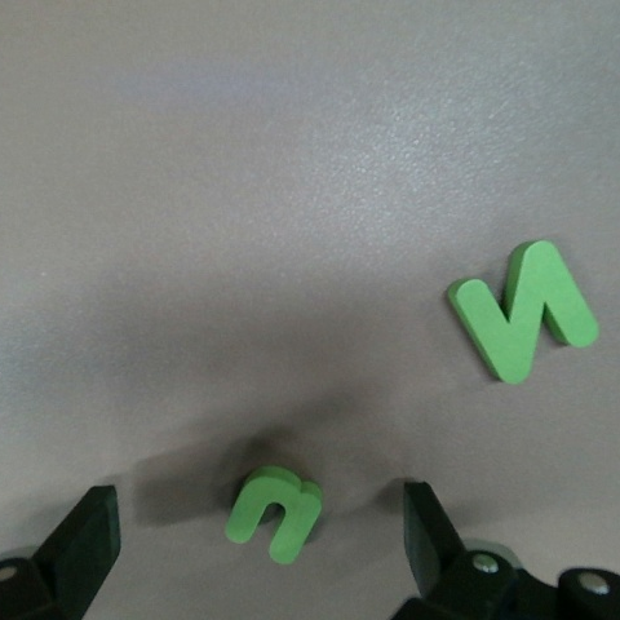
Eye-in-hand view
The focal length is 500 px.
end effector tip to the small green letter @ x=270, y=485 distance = 22mm.
